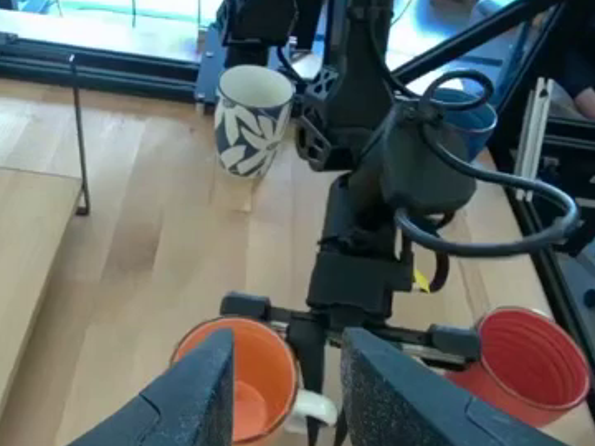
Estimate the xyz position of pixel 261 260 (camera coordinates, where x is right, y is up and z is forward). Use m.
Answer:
(-0.039, -0.040, 0.561)

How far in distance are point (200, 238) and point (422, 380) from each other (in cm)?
49.6

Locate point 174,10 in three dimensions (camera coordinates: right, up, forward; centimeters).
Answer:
(-58.3, 99.2, 250.9)

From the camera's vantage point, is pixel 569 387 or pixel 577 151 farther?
pixel 577 151

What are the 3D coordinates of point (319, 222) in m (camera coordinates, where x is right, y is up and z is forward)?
(0.023, 0.000, 0.619)

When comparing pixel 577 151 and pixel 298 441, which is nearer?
pixel 298 441

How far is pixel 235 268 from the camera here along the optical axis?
0.55m

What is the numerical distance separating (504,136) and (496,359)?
0.41 meters

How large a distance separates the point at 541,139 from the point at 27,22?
2.389 ft

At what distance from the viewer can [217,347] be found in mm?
92

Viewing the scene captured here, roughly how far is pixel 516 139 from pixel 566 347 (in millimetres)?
402

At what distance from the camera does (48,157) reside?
0.59 metres

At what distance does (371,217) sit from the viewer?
0.38m

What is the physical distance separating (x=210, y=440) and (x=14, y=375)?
377mm

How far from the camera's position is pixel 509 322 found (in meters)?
0.45

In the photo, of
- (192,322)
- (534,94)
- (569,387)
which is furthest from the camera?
(534,94)

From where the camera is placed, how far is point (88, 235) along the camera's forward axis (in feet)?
1.75

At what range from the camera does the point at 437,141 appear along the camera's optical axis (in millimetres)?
353

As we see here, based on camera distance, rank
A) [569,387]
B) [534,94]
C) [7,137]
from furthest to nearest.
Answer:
1. [534,94]
2. [7,137]
3. [569,387]

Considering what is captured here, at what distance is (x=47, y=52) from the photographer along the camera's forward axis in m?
0.70

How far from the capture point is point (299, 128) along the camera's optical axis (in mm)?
451

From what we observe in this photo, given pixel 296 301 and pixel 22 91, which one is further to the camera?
pixel 22 91

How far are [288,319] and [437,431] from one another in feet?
1.09
